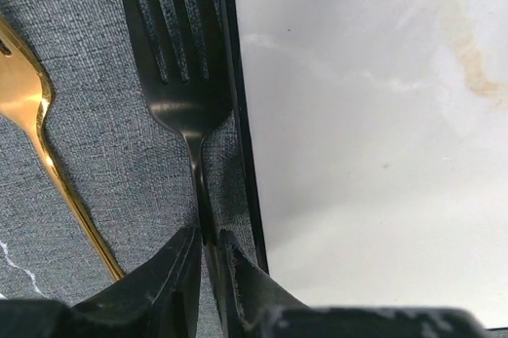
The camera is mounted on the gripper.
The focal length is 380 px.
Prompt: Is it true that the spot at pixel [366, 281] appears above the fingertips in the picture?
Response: no

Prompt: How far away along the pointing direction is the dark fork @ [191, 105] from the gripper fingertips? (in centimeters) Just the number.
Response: 1.2

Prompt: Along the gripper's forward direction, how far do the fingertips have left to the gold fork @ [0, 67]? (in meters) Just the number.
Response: 0.015

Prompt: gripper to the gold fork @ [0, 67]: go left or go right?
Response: left

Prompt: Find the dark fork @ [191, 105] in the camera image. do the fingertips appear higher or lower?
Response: lower

